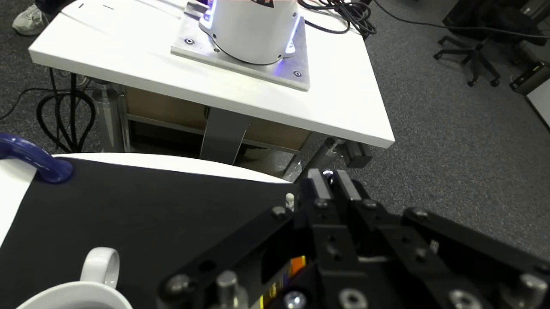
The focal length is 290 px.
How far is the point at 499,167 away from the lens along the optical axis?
1987 mm

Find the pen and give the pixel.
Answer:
(328,173)

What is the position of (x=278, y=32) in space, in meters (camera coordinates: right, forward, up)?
(0.014, 0.499, 0.206)

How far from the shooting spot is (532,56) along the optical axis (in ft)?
10.635

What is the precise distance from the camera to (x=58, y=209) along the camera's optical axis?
32.4 cm

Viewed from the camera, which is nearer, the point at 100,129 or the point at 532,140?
the point at 100,129

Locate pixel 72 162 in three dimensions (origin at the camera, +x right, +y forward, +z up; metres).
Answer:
(-0.241, 0.358, -0.010)

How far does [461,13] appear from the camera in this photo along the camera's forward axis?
120.96 inches

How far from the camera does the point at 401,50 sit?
8.387 ft

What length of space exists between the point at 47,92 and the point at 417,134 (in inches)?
79.09

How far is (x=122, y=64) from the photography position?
1.453 feet

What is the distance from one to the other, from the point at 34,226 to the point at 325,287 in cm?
35.4

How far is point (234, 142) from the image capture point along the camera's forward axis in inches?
25.28

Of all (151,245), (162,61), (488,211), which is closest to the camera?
(151,245)

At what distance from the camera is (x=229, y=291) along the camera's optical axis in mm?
82

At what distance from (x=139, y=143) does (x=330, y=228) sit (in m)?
0.871

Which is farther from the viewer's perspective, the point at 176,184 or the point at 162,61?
the point at 162,61

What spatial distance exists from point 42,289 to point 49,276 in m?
0.012
